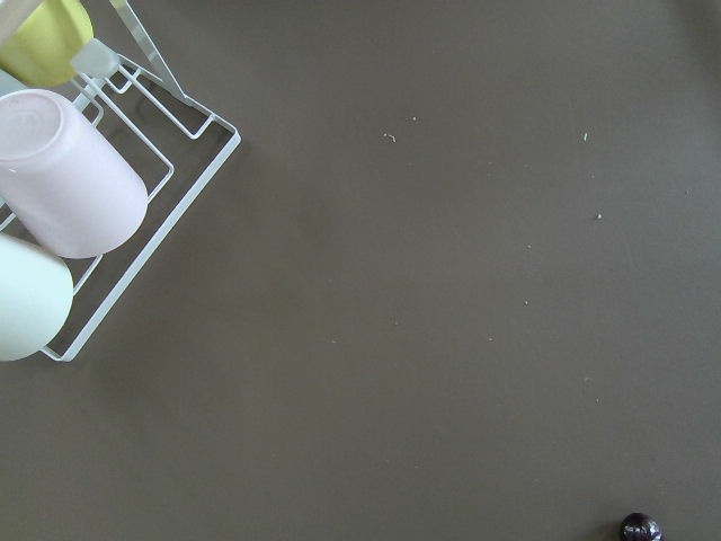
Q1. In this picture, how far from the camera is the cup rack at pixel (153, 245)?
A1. It's about 0.414 m away.

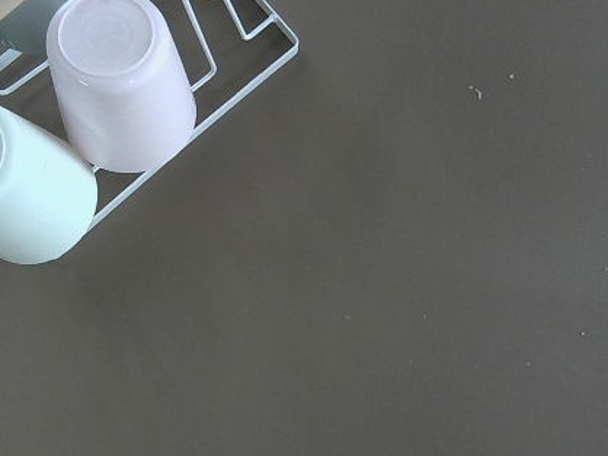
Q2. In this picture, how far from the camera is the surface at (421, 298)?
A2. It's about 0.459 m away.

